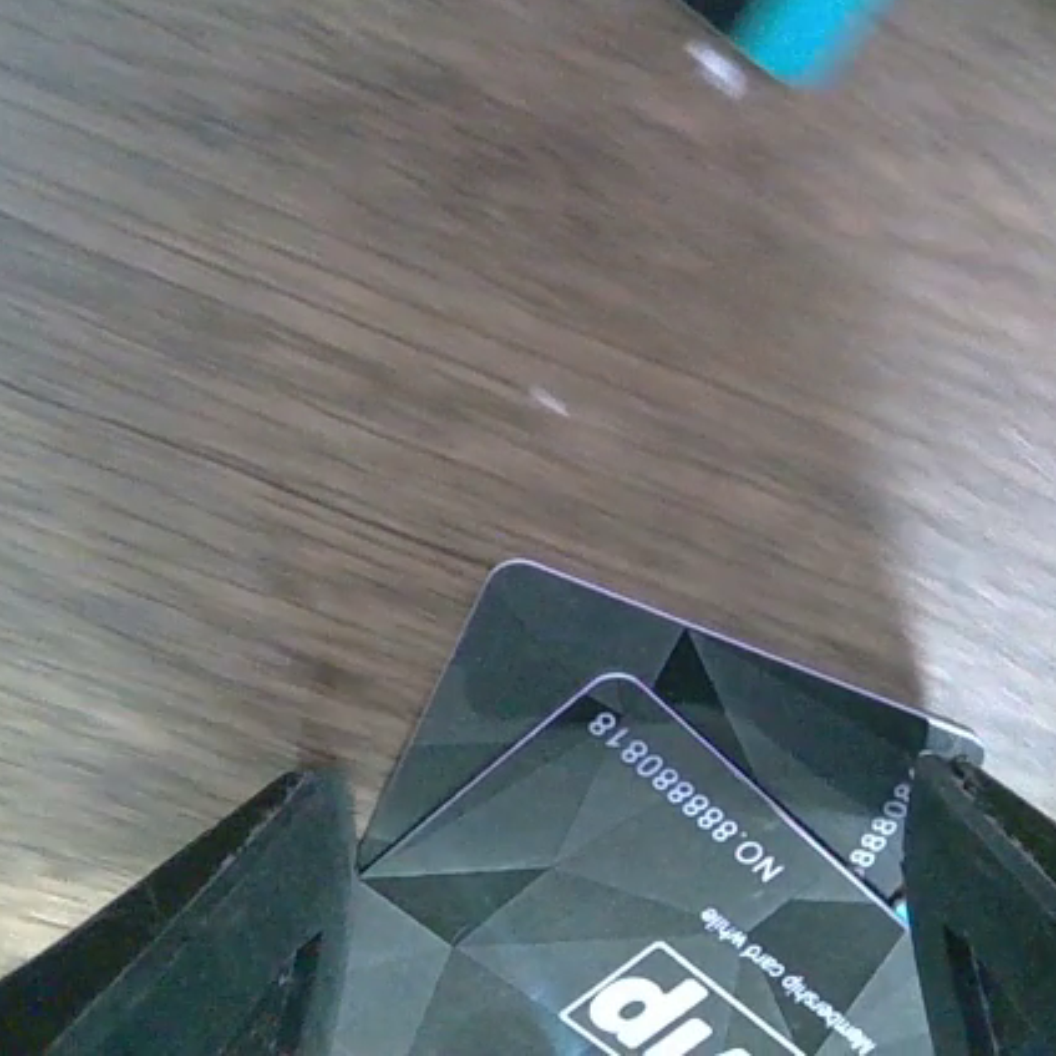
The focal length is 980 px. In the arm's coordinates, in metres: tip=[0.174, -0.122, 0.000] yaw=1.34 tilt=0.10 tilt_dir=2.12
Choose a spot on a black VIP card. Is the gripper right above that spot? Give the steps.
Black VIP card: pixel (611, 895)
Going straight down, the gripper lands at: (631, 822)
Gap right in the image ~ -0.002 m
Gap up in the image ~ -0.006 m
Image right, in the arm's axes = (cos(yaw), sin(yaw)) = (cos(1.34), sin(1.34)) = (0.229, 0.973)
Image up, in the arm's axes = (-sin(yaw), cos(yaw)) = (-0.973, 0.229)
Move = gap right * image right + gap up * image up = -0.002 * (0.229, 0.973) + (-0.006) * (-0.973, 0.229) = (0.005, -0.003) m
Target = tip + move = (0.174, -0.122) + (0.005, -0.003) = (0.179, -0.125) m
Length of the move = sqrt(0.005**2 + (-0.003)**2) = 0.006 m
Lined up (within 0.02 m)? 0.006 < 0.02, so yes
